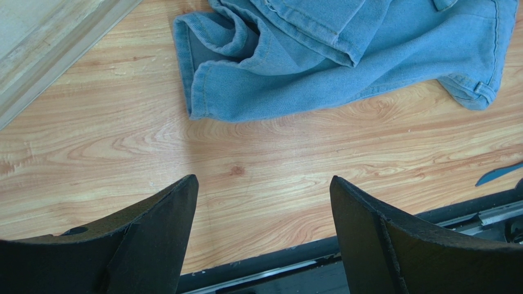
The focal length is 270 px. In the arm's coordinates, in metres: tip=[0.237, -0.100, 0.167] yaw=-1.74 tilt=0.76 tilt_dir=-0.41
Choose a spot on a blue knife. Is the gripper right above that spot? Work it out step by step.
Blue knife: at (495, 174)
Where the gripper would land: (233, 146)
Offset right in the image ~ 0.400 m
Offset up in the image ~ -0.051 m
Image right, in the arm's axes = (cos(yaw), sin(yaw)) = (cos(-1.74), sin(-1.74)) = (-0.168, -0.986)
Image up, in the arm's axes = (-sin(yaw), cos(yaw)) = (0.986, -0.168)
Move = offset right * image right + offset up * image up = 0.400 * (-0.168, -0.986) + (-0.051) * (0.986, -0.168) = (-0.117, -0.386) m
Goal = tip + move = (0.237, -0.100) + (-0.117, -0.386) = (0.120, -0.486) m
Distance to move = sqrt((-0.117)**2 + (-0.386)**2) = 0.403 m
Lined up (within 0.02 m)? 0.403 >= 0.02, so no
